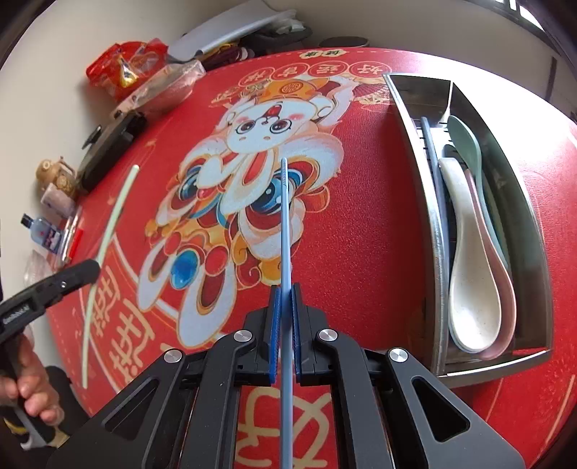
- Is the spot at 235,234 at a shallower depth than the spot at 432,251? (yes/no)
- no
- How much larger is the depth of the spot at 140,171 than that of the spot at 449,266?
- 20.1 cm
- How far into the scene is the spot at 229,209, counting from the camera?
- 20.2 cm
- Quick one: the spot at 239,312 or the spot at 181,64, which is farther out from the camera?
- the spot at 181,64
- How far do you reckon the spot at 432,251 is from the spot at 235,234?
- 14.9 cm
